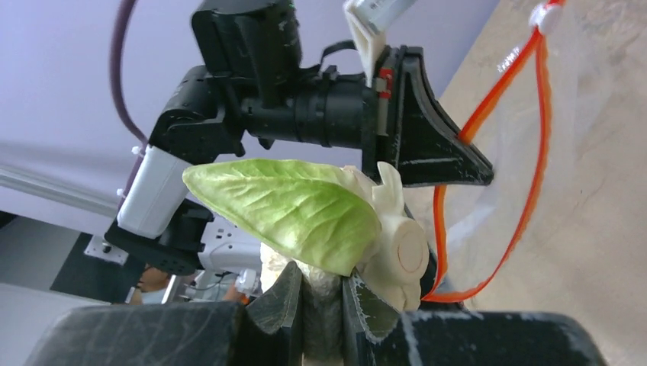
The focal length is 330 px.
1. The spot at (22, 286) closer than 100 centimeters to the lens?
Nope
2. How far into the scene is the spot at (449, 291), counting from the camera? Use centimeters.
46.7
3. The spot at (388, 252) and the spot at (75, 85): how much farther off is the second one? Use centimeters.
49.2
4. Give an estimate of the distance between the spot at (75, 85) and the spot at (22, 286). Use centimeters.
325.2
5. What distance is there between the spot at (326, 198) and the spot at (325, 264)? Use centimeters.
2.4
